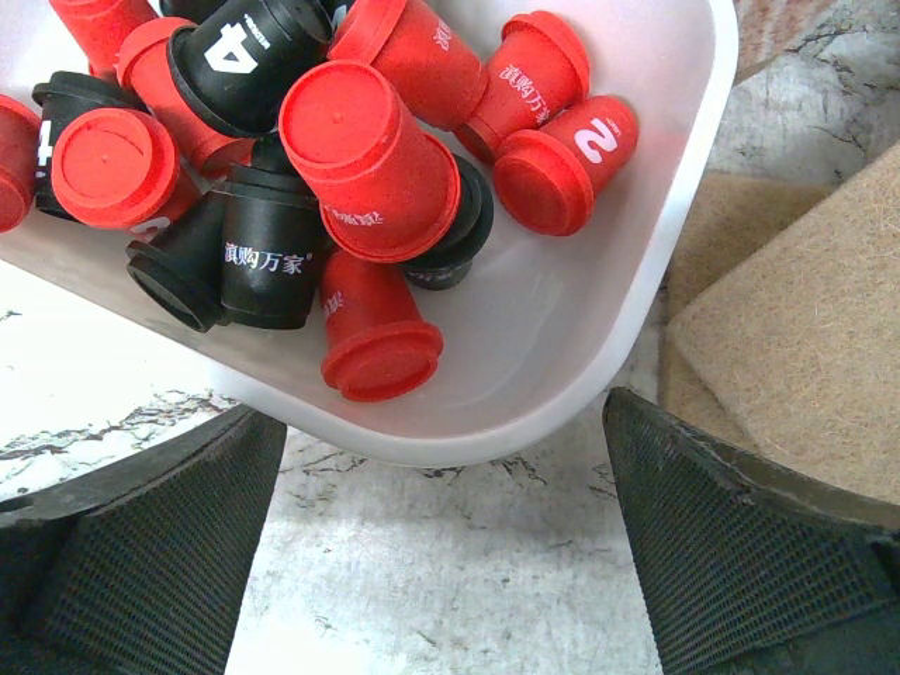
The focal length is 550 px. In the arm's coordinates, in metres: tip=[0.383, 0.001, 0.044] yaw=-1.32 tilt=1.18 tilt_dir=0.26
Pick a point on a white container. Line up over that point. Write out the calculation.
White container: pixel (542, 324)
Spot straight below the gripper: (437, 421)
Error right in the picture ≈ 0.034 m
Error up in the picture ≈ 0.032 m
Picture right, in the arm's axes = (cos(yaw), sin(yaw)) = (cos(-1.32), sin(-1.32)) = (0.248, -0.969)
Picture up, in the arm's axes = (-sin(yaw), cos(yaw)) = (0.969, 0.248)
Move = error right × picture right + error up × picture up = 0.034 × (0.248, -0.969) + 0.032 × (0.969, 0.248) = (0.039, -0.025) m
Goal = tip + move = (0.383, 0.001) + (0.039, -0.025) = (0.422, -0.024) m
Length of the move = √(0.039² + (-0.025)²) = 0.046 m
Lined up to begin with (within 0.02 m)? 0.046 ≥ 0.02, so no
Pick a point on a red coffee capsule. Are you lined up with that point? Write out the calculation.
Red coffee capsule: pixel (386, 350)
Spot straight below the gripper: (437, 421)
Error right in the picture ≈ -0.012 m
Error up in the picture ≈ 0.014 m
Picture right, in the arm's axes = (cos(yaw), sin(yaw)) = (cos(-1.32), sin(-1.32)) = (0.248, -0.969)
Picture up, in the arm's axes = (-sin(yaw), cos(yaw)) = (0.969, 0.248)
Move = error right × picture right + error up × picture up = -0.012 × (0.248, -0.969) + 0.014 × (0.969, 0.248) = (0.011, 0.015) m
Goal = tip + move = (0.383, 0.001) + (0.011, 0.015) = (0.394, 0.016) m
Length of the move = √(0.011² + 0.015²) = 0.019 m
Lined up (within 0.02 m)? 0.019 < 0.02, so yes
